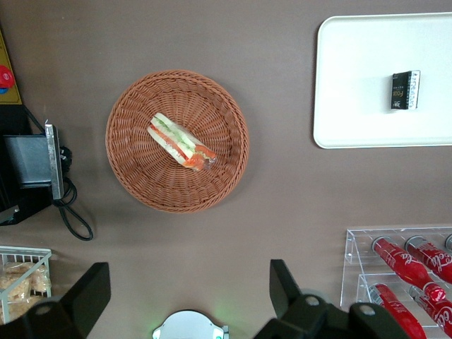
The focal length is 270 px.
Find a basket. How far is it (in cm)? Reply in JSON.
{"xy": [134, 176], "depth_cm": 60.0}
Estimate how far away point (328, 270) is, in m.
0.689
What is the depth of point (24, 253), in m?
0.671
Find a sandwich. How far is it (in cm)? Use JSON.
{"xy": [180, 143], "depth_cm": 50.8}
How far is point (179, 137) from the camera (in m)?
0.515
